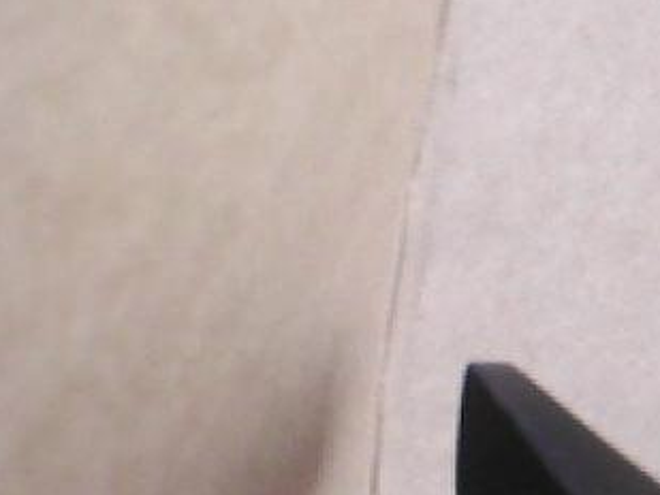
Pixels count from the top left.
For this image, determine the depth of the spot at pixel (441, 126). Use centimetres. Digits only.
15.2
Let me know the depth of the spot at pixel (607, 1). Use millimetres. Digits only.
161
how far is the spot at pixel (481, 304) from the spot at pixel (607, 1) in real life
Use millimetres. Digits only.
50
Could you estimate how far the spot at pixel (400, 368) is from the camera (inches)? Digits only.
6.5
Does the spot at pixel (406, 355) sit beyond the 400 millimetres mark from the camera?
No
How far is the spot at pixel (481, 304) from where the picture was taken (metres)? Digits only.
0.171
